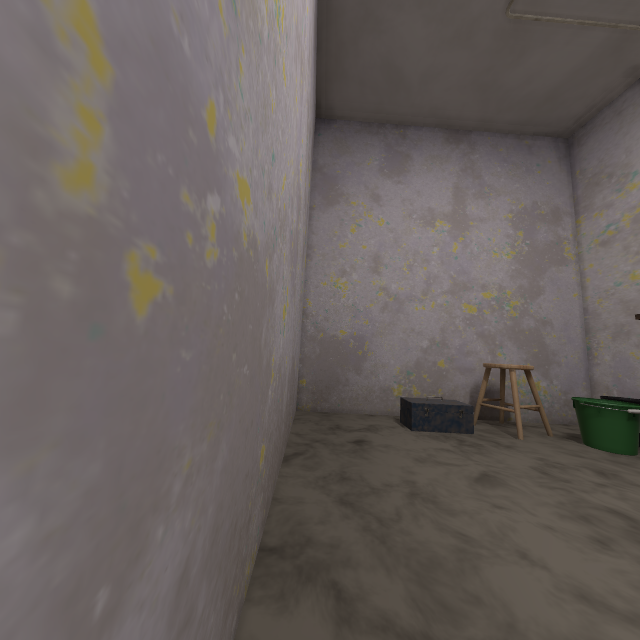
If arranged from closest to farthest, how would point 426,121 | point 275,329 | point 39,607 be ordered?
point 39,607
point 275,329
point 426,121

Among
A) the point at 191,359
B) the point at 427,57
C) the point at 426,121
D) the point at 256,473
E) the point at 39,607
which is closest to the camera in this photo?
the point at 39,607

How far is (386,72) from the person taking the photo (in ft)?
6.252

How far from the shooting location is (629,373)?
1804mm

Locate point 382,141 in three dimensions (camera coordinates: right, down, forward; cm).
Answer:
(57.4, -163.8, 229.3)

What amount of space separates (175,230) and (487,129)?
3.213m

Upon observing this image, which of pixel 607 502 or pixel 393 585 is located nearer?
pixel 393 585

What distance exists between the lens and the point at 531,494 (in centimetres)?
87.6

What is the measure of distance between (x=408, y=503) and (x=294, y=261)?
939 millimetres

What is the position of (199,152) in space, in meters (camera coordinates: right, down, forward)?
(-0.090, -0.126, 0.188)

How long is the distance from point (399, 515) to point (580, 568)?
0.390m

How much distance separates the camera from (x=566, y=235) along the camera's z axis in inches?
87.77

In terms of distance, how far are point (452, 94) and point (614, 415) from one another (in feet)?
8.232

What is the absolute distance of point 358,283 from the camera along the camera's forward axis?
210.3 centimetres

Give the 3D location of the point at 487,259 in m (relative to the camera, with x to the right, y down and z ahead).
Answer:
(1.456, -0.526, 2.172)

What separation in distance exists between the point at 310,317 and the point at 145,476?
6.254 feet

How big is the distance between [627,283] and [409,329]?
62.52 inches

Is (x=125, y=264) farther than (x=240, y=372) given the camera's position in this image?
No

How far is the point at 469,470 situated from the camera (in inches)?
41.06

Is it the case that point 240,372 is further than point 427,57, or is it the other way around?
point 427,57

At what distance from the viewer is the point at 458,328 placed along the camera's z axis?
81.90 inches

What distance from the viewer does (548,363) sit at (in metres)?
2.067

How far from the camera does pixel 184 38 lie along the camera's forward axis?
0.159 m
